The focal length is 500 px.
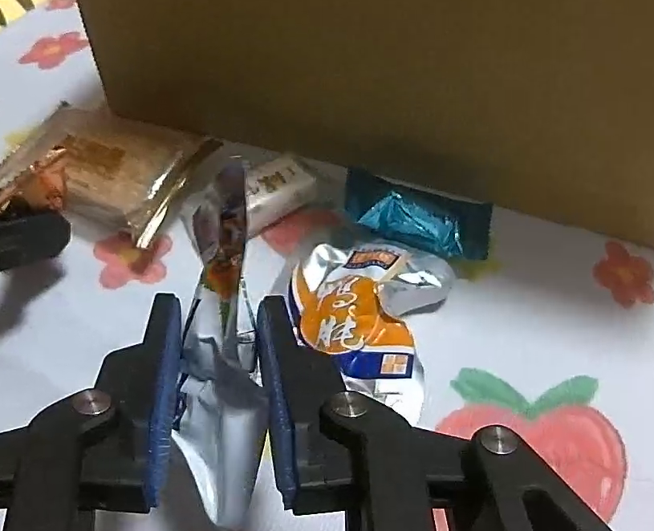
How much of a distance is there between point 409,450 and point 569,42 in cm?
14.0

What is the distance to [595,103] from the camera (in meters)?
0.156

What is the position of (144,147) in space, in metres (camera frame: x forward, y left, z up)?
(0.199, 0.079, 0.050)

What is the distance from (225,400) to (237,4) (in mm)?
145

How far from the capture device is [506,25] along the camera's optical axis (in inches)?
5.71

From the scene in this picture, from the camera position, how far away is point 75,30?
1.037 ft

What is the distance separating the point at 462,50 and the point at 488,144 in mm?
43

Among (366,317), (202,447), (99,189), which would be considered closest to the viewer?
(202,447)

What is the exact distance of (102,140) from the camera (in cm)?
20.0

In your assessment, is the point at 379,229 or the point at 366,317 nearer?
the point at 366,317

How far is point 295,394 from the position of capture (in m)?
0.090

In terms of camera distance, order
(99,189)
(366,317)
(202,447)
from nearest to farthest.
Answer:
1. (202,447)
2. (366,317)
3. (99,189)

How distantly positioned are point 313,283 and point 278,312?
0.228ft

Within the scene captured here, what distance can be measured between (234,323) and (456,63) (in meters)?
0.120

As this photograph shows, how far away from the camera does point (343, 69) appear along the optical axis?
18.1 cm

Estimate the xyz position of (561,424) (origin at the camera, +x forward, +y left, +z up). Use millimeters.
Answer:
(155, -84, -58)

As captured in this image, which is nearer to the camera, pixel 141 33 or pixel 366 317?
pixel 366 317

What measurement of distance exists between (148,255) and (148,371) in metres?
0.112

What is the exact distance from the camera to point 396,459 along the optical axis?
0.073 metres

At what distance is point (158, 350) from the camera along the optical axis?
0.094 meters

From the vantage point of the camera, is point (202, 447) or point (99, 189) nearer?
point (202, 447)

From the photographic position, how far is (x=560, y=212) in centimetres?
20.4

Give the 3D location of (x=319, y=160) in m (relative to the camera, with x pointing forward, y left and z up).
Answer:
(0.226, 0.003, 0.048)
